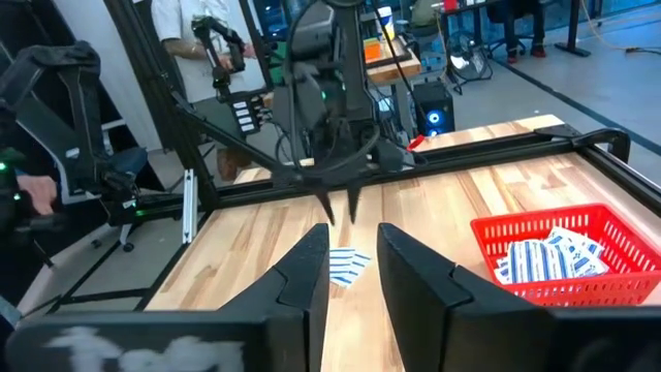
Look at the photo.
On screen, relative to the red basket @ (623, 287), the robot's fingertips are higher.
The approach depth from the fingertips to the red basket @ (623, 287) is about 16.5 centimeters.
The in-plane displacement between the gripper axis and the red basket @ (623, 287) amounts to 26.9 centimeters to the right and 14.7 centimeters down.
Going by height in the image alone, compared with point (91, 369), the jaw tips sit higher.
